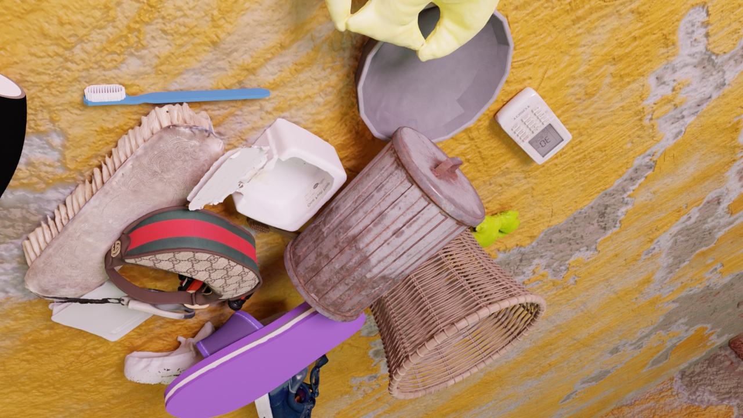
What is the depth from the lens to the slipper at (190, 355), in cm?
76.9
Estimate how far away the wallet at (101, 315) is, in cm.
65.5
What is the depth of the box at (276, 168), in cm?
56.6
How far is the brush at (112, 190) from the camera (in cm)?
54.4
